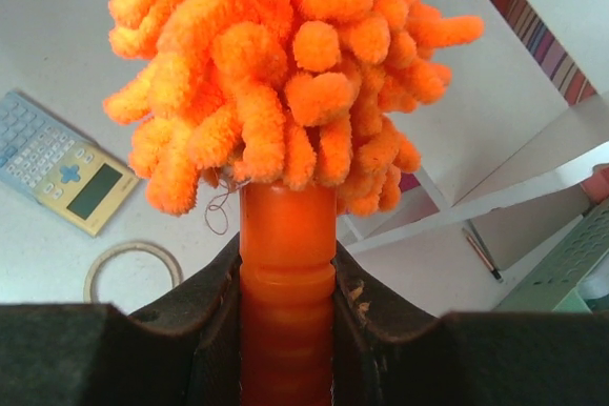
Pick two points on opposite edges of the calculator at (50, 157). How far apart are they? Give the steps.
Physical span ~ 8.0 cm
Endpoints: (25, 195), (69, 129)
Apparent span = sqrt((69 - 25)**2 + (195 - 129)**2) = 79 px
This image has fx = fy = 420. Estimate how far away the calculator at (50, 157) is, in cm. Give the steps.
Distance from the camera = focal length * physical span / apparent span = 420 * 8.0 / 79 = 42.5 cm
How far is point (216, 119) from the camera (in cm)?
8.5
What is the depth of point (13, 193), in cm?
41.7
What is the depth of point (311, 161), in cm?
8.8
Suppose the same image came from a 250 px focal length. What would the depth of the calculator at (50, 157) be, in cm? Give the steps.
Distance from the camera = focal length * physical span / apparent span = 250 * 8.0 / 79 = 25.3 cm
